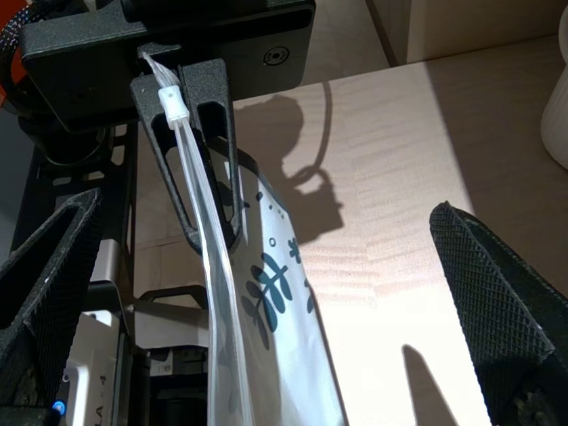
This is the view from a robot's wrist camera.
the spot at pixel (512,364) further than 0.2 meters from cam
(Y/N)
N
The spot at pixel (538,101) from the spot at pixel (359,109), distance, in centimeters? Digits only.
14
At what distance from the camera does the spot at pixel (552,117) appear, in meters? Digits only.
0.34
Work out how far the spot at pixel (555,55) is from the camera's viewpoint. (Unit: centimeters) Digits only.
40
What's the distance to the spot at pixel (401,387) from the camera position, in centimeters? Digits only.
29
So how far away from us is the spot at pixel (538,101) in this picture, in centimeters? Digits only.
38
